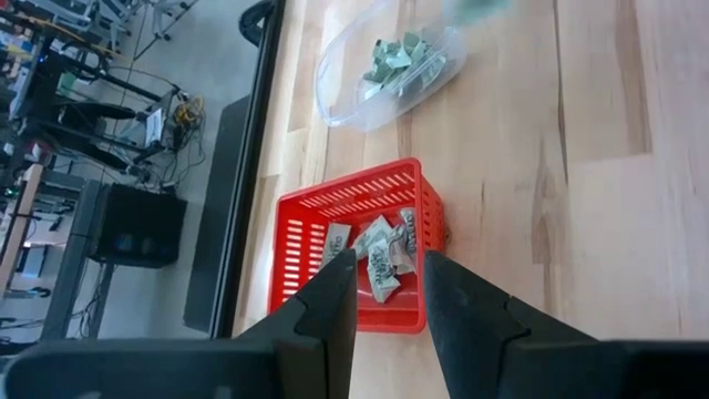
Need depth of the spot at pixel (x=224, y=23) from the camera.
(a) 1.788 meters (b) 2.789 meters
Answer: b
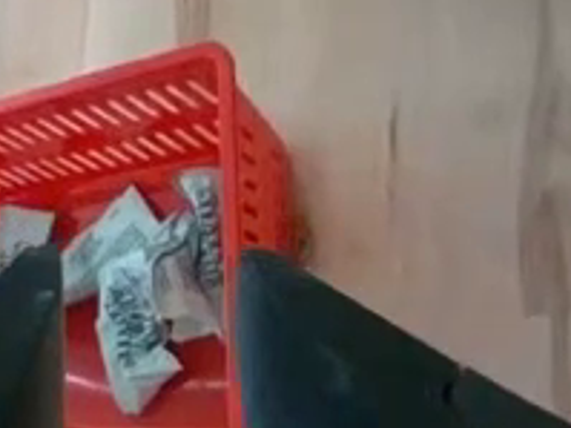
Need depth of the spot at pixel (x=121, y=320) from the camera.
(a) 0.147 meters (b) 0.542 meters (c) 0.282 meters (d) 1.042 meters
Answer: c
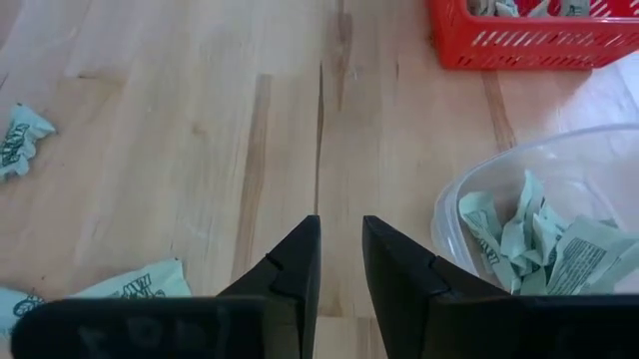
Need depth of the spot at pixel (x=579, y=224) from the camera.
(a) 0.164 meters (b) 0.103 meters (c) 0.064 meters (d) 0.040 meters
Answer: a
